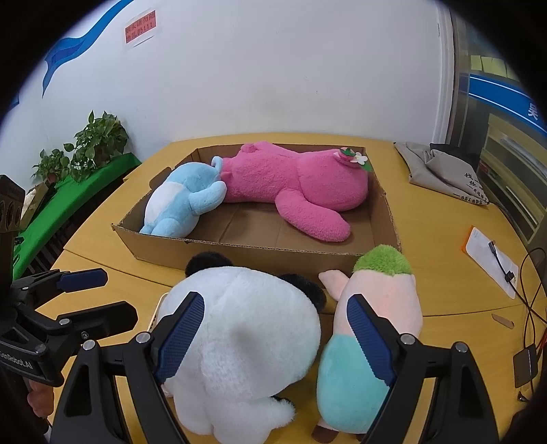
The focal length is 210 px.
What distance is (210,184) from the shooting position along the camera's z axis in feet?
1.17

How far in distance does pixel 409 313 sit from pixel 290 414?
143 mm

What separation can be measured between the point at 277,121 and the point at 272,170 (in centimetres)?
60.2

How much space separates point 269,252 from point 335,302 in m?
0.12

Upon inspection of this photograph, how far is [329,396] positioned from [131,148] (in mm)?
1461

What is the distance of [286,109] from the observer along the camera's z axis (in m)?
0.78

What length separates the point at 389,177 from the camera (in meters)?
0.52

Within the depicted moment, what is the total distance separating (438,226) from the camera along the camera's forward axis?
1.192 feet

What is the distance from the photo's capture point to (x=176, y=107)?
0.82 meters

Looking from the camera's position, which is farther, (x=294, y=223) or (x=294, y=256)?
(x=294, y=223)

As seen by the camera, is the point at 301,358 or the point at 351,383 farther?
the point at 301,358

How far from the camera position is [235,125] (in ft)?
2.84

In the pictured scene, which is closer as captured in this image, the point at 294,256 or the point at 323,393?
the point at 323,393

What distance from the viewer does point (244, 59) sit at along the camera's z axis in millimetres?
636

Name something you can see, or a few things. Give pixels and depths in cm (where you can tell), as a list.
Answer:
- grey cloth bag (441, 171): 45.8 cm
- blue plush (181, 205): 30.2 cm
- cable (509, 276)
- shallow cardboard box (239, 253): 25.4 cm
- white panda plush (246, 328): 14.1 cm
- pink plush (294, 184): 36.4 cm

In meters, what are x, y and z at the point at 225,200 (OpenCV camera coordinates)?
(-0.104, -0.075, 0.424)

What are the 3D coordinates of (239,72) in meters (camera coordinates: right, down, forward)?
(-0.152, -0.691, 0.681)

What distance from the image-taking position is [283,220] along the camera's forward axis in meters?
0.39
